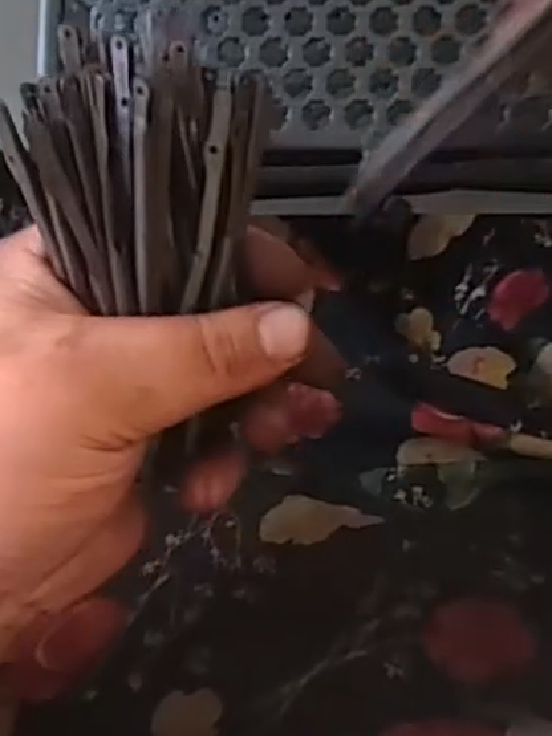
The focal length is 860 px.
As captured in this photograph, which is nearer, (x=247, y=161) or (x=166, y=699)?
(x=247, y=161)

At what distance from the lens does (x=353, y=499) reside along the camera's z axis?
13.01 inches

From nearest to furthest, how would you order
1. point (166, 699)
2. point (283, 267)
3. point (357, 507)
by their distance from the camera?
point (283, 267) → point (166, 699) → point (357, 507)

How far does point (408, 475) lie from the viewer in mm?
338

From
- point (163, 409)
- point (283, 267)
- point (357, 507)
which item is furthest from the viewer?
point (357, 507)

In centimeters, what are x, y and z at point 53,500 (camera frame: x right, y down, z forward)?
(-5.1, 3.0, 19.3)

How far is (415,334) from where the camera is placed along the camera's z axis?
421 mm

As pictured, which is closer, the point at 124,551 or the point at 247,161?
the point at 247,161

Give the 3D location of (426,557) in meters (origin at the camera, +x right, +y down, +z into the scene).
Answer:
(0.050, 0.063, 0.291)

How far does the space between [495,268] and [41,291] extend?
263 mm

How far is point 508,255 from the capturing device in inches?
16.14

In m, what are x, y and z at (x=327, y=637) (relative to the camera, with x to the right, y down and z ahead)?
(0.015, 0.083, 0.267)

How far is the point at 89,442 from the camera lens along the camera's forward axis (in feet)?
0.630

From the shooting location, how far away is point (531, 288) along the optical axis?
0.395 m

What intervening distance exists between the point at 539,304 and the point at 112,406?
0.829 feet

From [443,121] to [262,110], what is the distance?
0.144ft

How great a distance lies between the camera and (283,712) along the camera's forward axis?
0.820 feet

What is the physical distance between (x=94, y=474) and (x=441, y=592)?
0.134 meters

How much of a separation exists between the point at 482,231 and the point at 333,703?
0.254 metres

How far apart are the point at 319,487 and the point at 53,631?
4.47 inches

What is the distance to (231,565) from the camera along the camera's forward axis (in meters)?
0.292

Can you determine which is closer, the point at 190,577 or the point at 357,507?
the point at 190,577

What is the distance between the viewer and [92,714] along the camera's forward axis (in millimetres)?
256
